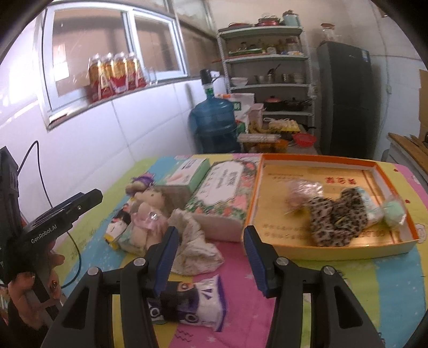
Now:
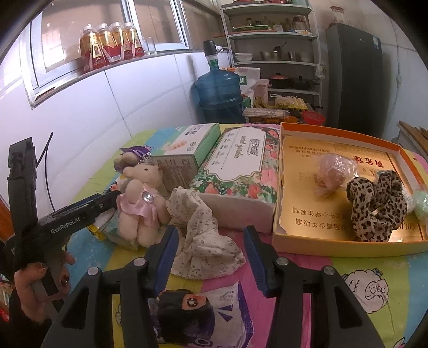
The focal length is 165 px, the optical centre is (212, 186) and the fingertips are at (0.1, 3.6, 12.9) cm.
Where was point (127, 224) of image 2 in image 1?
[138, 235]
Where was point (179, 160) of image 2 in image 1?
[177, 189]
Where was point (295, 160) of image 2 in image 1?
[270, 185]
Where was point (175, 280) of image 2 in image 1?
[174, 277]
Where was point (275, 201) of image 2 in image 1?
[243, 219]
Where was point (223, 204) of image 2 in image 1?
[207, 221]
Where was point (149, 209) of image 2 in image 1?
[155, 224]
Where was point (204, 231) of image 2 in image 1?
[194, 238]
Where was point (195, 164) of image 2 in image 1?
[188, 192]
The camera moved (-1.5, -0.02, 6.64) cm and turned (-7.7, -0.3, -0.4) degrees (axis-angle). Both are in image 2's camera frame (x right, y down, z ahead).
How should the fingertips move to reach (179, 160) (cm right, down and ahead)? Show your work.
Match in image 1: (177, 189)
Lens distortion: small
Without the rotation = (177, 189) rotated by (7.7, 0.3, 0.4) degrees = (178, 167)
Parallax in y = 167 − 160 = 7 px, too small to triangulate
Depth by eye ≈ 18.7 cm
Right of the camera = (x − centre x) × depth ÷ focal length = (179 − 212) × 18.7 ÷ 165 = -3.7 cm
Down from the camera = (y − centre y) × depth ÷ focal length = (160 − 186) × 18.7 ÷ 165 = -2.9 cm
Offset = (right, down, depth) − fingertips = (-3.7, -2.9, 18.7) − (0.1, 3.6, 12.9) = (-3.8, -6.5, 5.8) cm
Is that point where the fingertips would close? no
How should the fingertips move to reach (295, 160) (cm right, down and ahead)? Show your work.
Match in image 1: (270, 185)
Lens distortion: too large to triangulate
Depth by eye ≈ 23.1 cm
Right of the camera ≈ 13.0 cm
Down from the camera ≈ -4.1 cm
Offset = (right, down, depth) − fingertips = (13.0, -4.1, 23.1) − (0.1, 3.6, 12.9) = (12.9, -7.7, 10.2) cm
Is that point where the fingertips would close? no
